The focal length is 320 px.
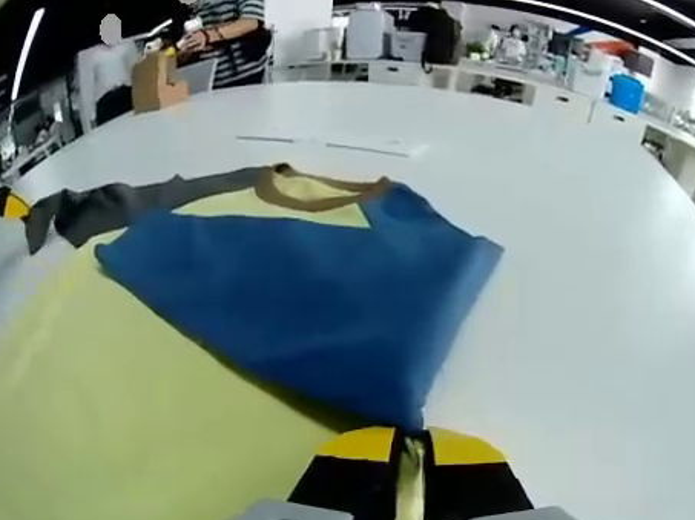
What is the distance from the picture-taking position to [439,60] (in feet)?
6.00

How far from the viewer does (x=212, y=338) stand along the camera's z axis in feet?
0.53

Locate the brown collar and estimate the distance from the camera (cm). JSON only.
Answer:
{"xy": [326, 184], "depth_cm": 29.0}

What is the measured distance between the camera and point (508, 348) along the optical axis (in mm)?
146

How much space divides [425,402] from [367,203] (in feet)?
0.55

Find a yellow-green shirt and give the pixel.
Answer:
[102, 384]

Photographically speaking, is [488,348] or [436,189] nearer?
[488,348]

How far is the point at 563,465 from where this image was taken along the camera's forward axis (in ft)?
0.30

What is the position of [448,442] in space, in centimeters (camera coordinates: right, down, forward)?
(3.0, 5.7, 8.6)

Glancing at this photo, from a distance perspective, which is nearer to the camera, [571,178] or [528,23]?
[571,178]

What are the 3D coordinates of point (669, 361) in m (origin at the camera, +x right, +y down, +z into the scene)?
(0.190, 0.061, 0.115)

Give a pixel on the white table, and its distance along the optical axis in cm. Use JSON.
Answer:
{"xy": [623, 306], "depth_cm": 15.6}

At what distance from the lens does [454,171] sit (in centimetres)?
31.8

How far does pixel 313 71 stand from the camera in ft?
8.20

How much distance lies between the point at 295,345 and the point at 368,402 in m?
0.05

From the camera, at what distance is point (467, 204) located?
0.26 metres

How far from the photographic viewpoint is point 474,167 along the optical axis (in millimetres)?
328

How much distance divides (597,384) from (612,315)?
60 millimetres

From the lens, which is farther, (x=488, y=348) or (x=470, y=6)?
(x=470, y=6)

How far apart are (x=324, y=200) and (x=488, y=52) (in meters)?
5.19
